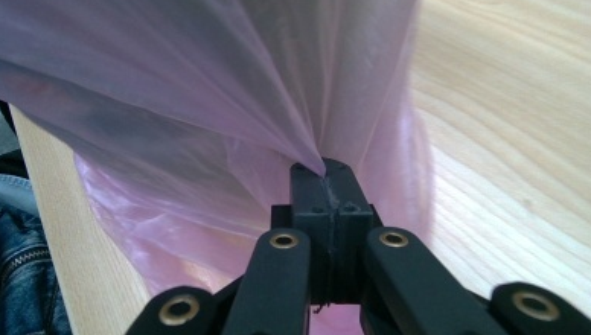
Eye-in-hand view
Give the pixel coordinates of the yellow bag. Yellow bag not visible.
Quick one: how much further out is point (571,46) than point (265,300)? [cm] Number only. 16.7
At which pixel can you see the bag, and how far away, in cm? (198,79), 10.1 cm
